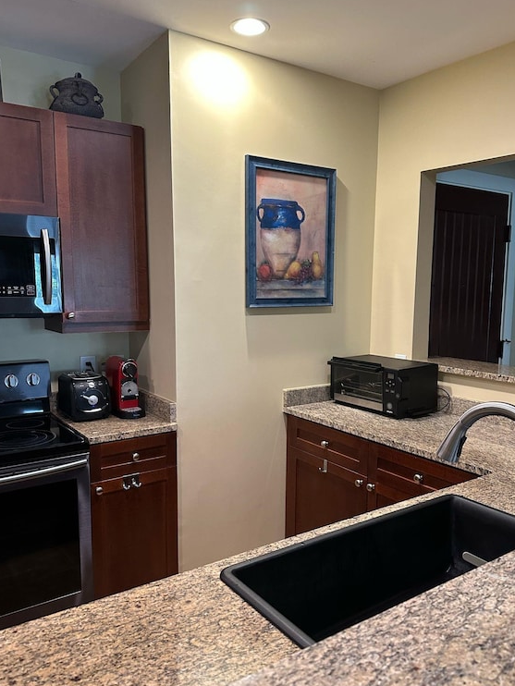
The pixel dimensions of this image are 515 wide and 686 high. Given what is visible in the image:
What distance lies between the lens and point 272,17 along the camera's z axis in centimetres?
217

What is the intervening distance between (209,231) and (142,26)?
33.3 inches

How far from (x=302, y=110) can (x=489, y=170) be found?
5.04 ft

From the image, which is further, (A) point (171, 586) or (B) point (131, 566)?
(B) point (131, 566)

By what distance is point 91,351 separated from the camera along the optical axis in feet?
9.36

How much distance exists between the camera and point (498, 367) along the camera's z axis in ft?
8.71

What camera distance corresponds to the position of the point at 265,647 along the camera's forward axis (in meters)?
0.86

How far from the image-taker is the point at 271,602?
3.74 feet

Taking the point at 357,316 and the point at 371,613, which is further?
the point at 357,316

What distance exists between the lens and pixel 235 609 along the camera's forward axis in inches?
38.1

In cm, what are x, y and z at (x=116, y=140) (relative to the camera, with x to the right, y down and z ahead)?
(-63, -90, 251)

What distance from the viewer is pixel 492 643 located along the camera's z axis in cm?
65

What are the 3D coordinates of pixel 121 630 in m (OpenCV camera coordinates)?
(-0.22, 0.47, 0.90)

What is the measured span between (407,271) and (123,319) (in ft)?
4.77

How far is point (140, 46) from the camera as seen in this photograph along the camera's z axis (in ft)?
8.19

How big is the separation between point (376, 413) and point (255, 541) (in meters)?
0.89

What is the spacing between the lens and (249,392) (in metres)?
2.67

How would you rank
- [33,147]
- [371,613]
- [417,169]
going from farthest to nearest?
[417,169], [33,147], [371,613]

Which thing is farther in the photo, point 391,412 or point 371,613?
point 391,412

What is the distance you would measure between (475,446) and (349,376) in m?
0.82

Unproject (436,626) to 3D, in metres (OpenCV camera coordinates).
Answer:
(0.23, 0.36, 0.69)

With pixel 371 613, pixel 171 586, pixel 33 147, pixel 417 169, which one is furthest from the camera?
pixel 417 169

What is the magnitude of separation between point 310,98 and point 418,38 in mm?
580
